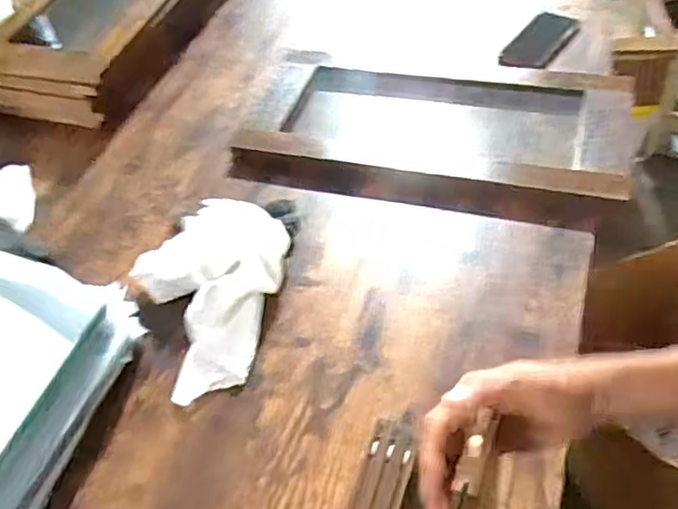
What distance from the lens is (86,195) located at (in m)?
0.949

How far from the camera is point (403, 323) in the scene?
736 mm

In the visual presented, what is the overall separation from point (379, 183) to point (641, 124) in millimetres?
1510

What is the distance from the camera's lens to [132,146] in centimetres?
100.6

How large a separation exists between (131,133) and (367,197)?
0.424 metres

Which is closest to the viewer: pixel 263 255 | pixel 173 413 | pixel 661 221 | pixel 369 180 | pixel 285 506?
pixel 285 506

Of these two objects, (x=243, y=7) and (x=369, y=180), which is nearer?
(x=369, y=180)

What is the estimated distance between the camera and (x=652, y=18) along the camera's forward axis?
253.5 centimetres

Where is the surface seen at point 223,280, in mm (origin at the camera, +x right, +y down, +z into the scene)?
(-139, 31, 736)

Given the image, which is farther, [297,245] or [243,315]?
[297,245]

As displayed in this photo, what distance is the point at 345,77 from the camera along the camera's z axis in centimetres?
103.1

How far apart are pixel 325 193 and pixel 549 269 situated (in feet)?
1.049

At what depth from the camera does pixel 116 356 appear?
680 mm

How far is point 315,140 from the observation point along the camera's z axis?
0.973m

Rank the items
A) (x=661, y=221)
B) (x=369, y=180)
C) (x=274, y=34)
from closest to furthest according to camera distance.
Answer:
(x=369, y=180), (x=274, y=34), (x=661, y=221)

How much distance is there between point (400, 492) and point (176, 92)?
2.773 ft

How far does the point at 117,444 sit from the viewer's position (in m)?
0.665

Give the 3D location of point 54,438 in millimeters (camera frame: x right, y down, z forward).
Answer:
(-299, 193, 639)

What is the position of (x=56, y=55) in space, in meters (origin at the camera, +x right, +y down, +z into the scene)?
(-0.463, -0.326, 1.002)

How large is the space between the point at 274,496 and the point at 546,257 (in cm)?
43.6

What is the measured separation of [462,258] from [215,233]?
317 millimetres

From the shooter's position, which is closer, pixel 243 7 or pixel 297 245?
pixel 297 245

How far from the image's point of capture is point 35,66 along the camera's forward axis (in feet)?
3.326
